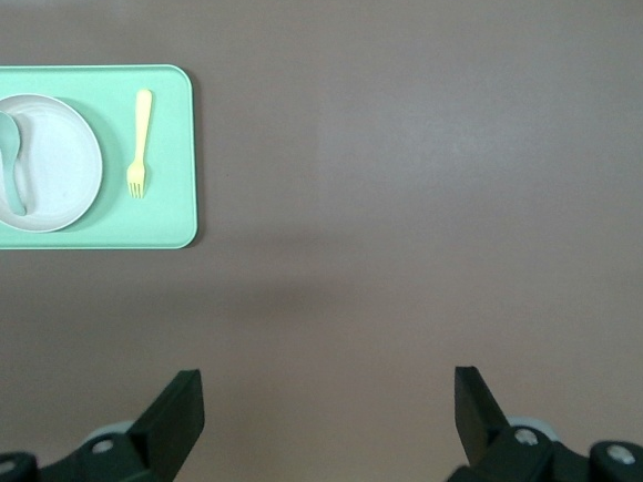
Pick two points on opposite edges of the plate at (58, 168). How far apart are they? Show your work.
True size: about 19.1 cm
Opposite edges: (50, 98), (50, 231)
Apparent size = 231 - 98 = 133 px
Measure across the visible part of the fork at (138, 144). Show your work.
True size: about 15.7 cm
Opposite edges: (134, 197), (143, 89)
Apparent size = sqrt((143 - 134)^2 + (197 - 89)^2) = 108 px
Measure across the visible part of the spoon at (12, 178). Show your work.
True size: about 14.1 cm
Opposite edges: (7, 115), (15, 214)
Apparent size = sqrt((15 - 7)^2 + (214 - 115)^2) = 99 px
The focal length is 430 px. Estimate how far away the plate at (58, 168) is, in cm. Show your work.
Depth = focal length * true size / apparent size = 430 * 19.1 / 133 = 61.8 cm
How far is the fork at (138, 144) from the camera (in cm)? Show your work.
Depth = focal length * true size / apparent size = 430 * 15.7 / 108 = 62.5 cm
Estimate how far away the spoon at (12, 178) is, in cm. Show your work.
Depth = focal length * true size / apparent size = 430 * 14.1 / 99 = 61.2 cm
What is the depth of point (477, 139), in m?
0.62
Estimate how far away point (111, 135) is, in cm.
62.2
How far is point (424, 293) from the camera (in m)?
0.64
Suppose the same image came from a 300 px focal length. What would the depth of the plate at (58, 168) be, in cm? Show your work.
Depth = focal length * true size / apparent size = 300 * 19.1 / 133 = 43.1 cm
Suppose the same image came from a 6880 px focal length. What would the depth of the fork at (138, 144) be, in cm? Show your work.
Depth = focal length * true size / apparent size = 6880 * 15.7 / 108 = 1000.1 cm
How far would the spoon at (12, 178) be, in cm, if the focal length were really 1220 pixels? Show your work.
Depth = focal length * true size / apparent size = 1220 * 14.1 / 99 = 173.8 cm
